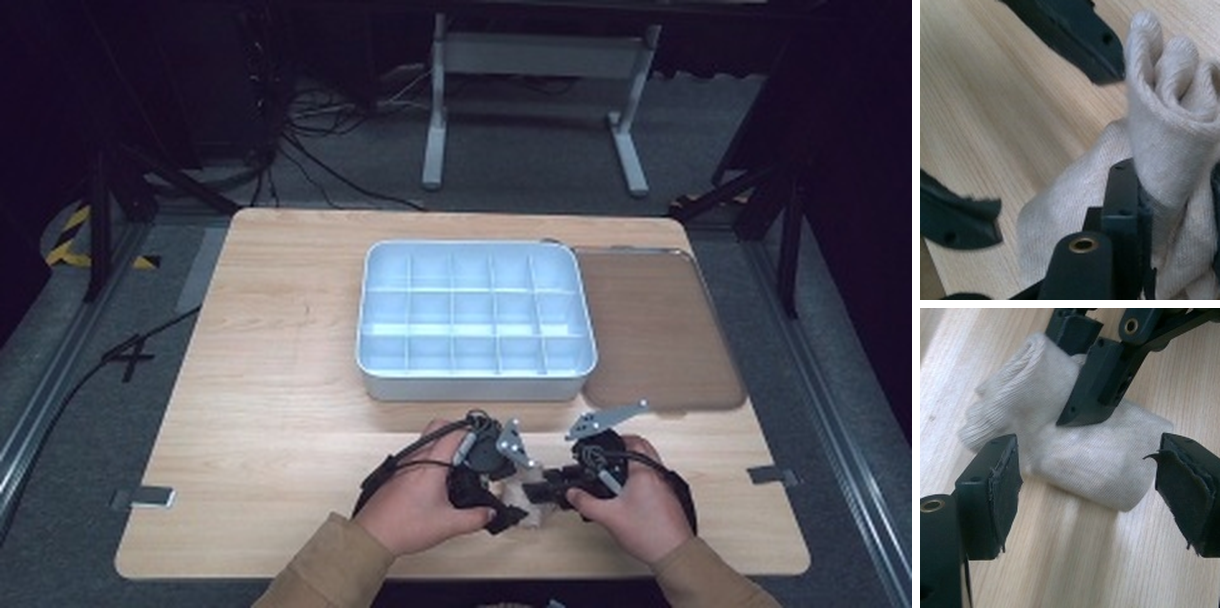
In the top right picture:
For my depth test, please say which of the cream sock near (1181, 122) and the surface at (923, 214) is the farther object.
surface at (923, 214)
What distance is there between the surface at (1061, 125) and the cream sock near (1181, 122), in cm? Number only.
9.2
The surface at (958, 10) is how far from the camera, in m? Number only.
0.231
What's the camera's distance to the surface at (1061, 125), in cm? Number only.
15.4
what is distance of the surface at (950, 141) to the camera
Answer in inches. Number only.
7.4
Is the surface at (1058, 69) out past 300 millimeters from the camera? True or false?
false
